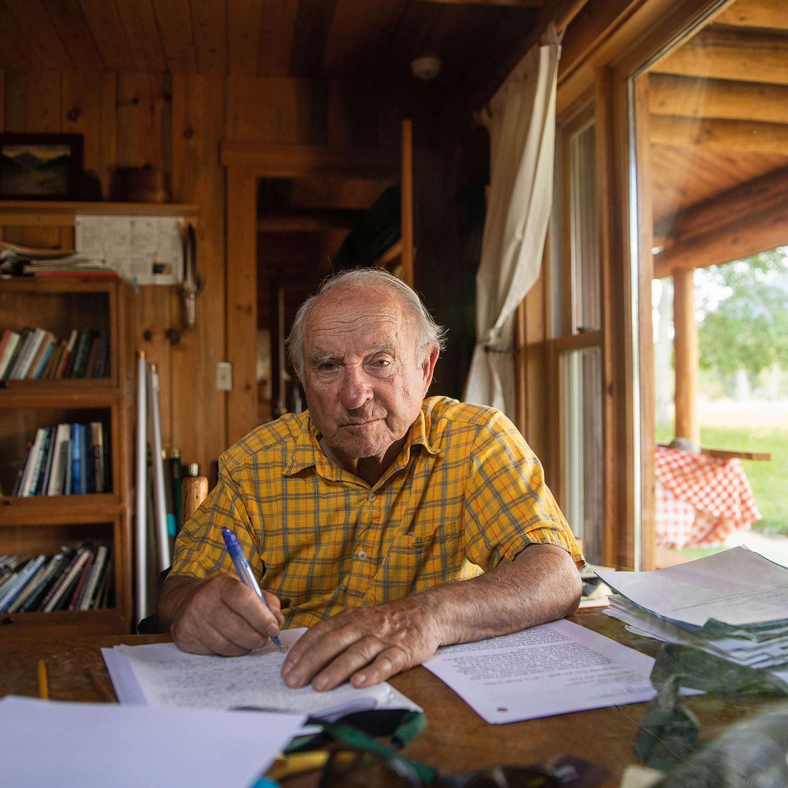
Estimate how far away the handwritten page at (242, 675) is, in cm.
69.4
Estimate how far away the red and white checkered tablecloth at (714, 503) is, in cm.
178.3
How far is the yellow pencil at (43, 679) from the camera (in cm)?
69.5
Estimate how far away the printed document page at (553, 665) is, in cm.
72.2
